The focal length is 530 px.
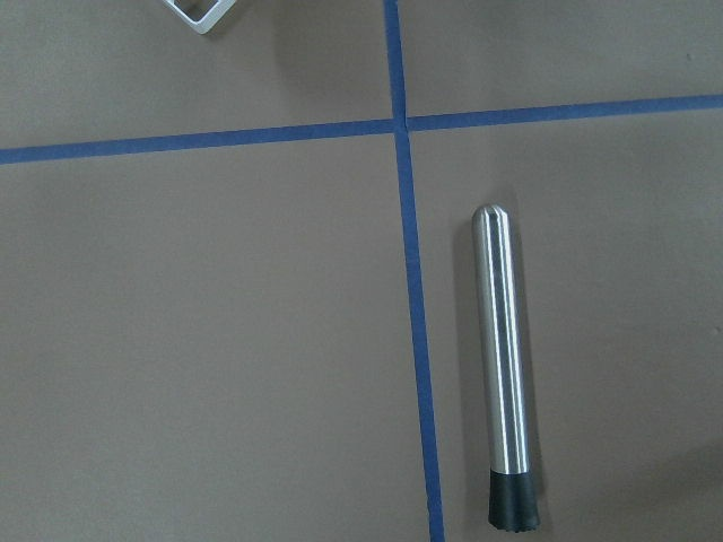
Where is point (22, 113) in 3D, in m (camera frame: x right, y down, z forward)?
(-0.228, -0.108, 0.351)

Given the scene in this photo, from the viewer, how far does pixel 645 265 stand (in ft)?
1.189

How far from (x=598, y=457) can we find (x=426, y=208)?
208 mm

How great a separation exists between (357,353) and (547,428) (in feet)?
0.457

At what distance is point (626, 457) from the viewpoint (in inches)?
14.17

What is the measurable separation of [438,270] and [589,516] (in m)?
0.198

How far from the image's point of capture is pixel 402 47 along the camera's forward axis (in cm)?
35.9

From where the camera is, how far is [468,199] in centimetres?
35.9

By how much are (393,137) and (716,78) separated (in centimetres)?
23.1

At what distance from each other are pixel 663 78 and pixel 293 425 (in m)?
0.350

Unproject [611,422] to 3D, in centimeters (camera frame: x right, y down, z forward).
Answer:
(17.1, 10.2, 36.0)

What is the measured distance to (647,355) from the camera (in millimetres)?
361

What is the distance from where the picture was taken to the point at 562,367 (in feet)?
1.180

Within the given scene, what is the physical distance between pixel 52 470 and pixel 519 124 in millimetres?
391

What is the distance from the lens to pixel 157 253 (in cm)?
35.2

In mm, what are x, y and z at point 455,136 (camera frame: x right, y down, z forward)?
(64, -95, 360)

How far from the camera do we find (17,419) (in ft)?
1.140

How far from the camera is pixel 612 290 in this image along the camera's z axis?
1.186 feet
